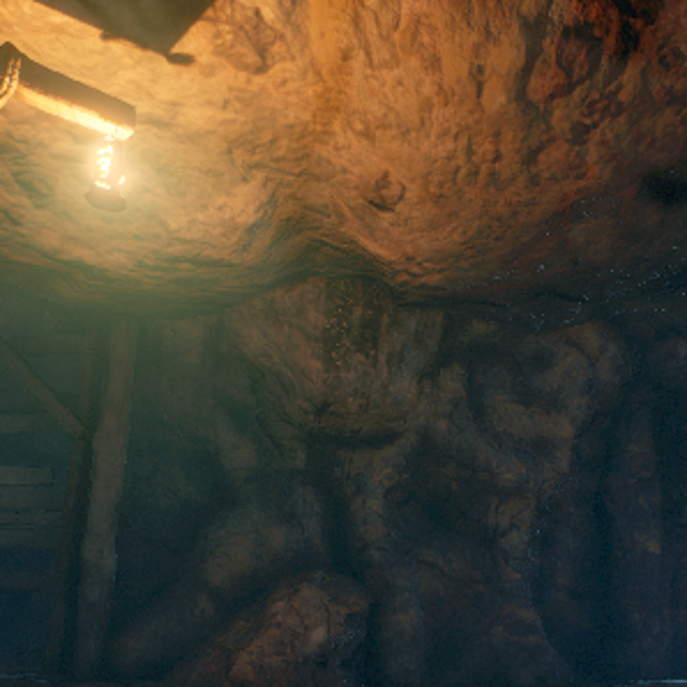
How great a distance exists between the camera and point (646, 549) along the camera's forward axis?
34.3 feet

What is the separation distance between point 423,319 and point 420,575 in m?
3.48

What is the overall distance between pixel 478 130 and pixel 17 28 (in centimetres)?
327

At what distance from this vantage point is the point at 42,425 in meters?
10.1

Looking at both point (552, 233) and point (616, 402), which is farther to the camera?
point (616, 402)

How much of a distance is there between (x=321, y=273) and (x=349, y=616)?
4.04m

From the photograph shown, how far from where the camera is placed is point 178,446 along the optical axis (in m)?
11.2

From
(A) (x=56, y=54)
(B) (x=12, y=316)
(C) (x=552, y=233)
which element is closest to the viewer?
(A) (x=56, y=54)

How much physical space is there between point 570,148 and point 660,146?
733mm

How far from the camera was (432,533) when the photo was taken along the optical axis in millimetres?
10549

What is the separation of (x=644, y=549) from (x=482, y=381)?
142 inches

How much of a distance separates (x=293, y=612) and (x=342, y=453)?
2583 mm

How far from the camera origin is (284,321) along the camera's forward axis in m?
9.43

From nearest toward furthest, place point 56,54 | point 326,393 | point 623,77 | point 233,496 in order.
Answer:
point 623,77 → point 56,54 → point 326,393 → point 233,496

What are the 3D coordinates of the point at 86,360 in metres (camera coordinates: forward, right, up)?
(9.89, -3.18, -0.31)

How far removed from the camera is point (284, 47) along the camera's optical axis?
5.99 meters

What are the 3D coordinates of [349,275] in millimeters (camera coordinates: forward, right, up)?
(9036, 110, 735)

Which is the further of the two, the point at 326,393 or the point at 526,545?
the point at 526,545

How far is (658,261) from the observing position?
26.3ft

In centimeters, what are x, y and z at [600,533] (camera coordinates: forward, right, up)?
(1139, 423, -312)

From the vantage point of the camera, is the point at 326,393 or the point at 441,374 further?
the point at 441,374

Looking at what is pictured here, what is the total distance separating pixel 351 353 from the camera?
364 inches

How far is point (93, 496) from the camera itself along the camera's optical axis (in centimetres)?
914
